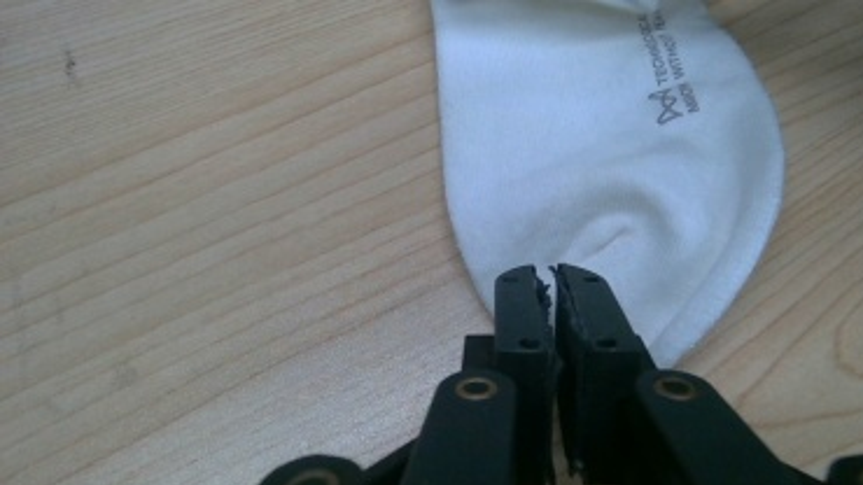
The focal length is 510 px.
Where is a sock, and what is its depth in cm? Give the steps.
Pixel: (609, 129)
Endpoints: (446, 183), (782, 183)
Apparent size = 782 - 446 = 336 px
Physical size ≈ 8.3 cm
Distance from the camera = focal length · physical size / apparent size = 510 · 8.3 / 336 = 12.6 cm
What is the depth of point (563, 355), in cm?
8.8
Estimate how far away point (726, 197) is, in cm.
12.2
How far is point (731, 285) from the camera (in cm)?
11.5
